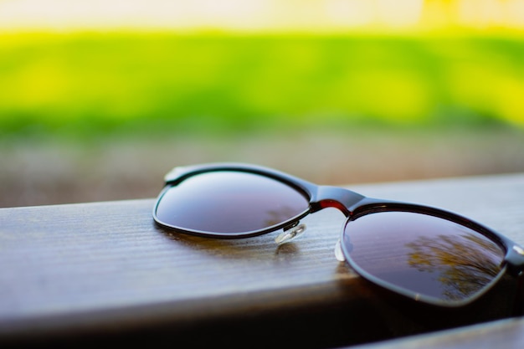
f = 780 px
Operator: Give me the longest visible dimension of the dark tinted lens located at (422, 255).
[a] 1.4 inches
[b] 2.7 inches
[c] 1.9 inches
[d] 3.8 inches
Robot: [c]
